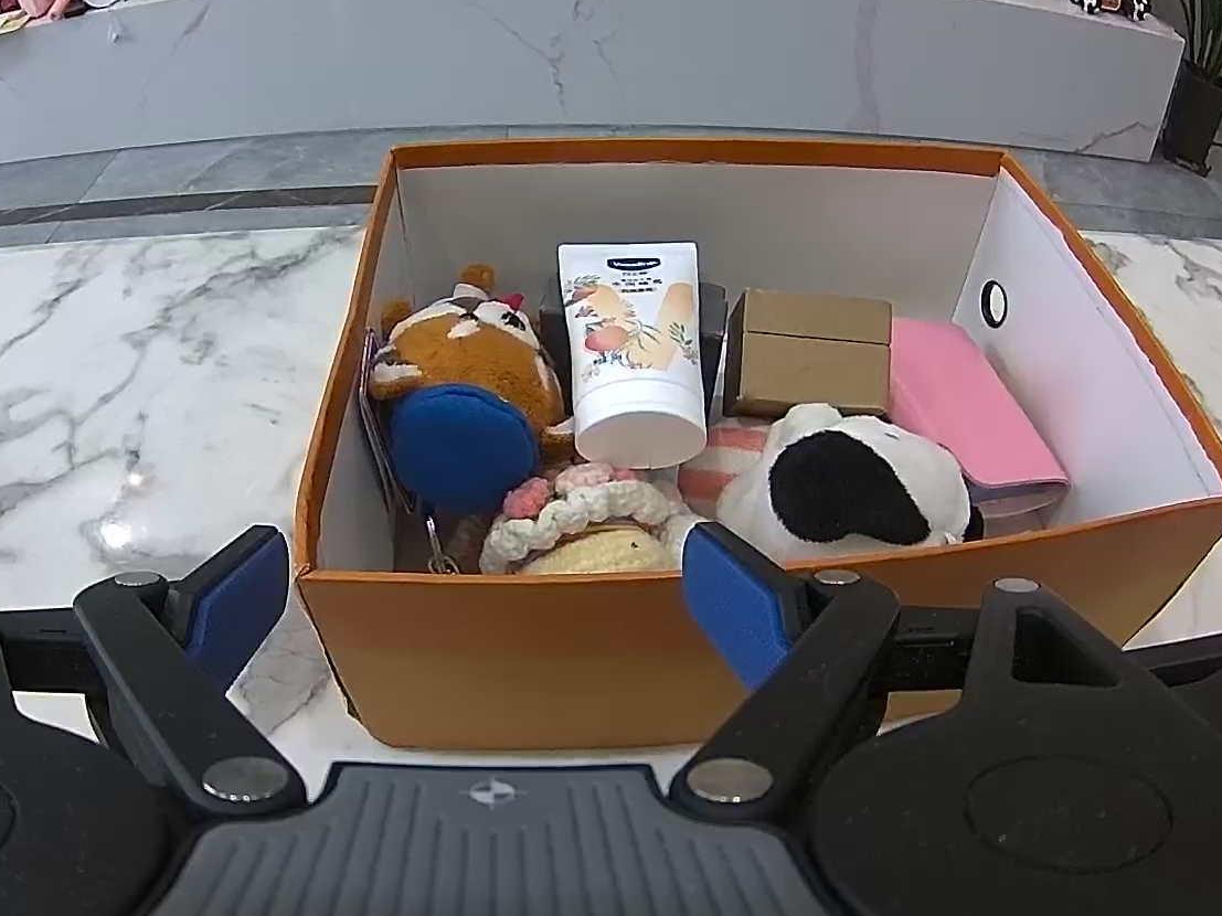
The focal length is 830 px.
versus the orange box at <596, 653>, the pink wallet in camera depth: farther
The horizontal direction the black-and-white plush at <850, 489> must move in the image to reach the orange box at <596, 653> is left.
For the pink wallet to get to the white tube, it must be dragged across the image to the left.
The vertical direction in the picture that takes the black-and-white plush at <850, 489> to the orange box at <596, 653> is down.
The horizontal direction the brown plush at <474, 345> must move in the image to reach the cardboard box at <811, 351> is right.
